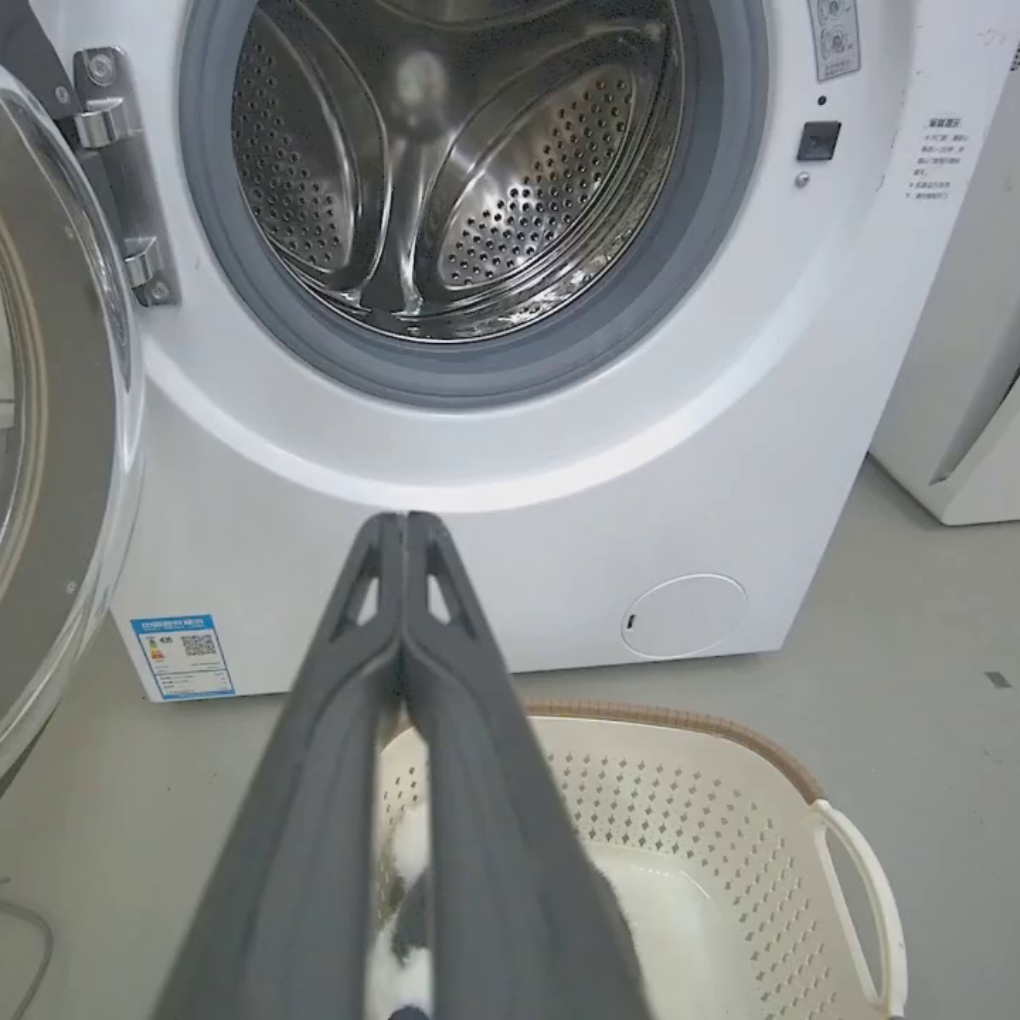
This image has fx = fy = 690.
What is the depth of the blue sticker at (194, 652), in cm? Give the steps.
Physical size ≈ 7.0 cm
Opposite edges: (148, 667), (220, 645)
Size in pixels = sqrt((220 - 148)^2 + (667 - 645)^2) = 75 px
Distance from the camera = focal length * physical size / size in pixels = 690 * 7.0 / 75 = 64.4 cm
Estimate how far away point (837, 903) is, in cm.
37.9
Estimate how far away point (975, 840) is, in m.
0.53
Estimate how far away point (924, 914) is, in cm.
49.3
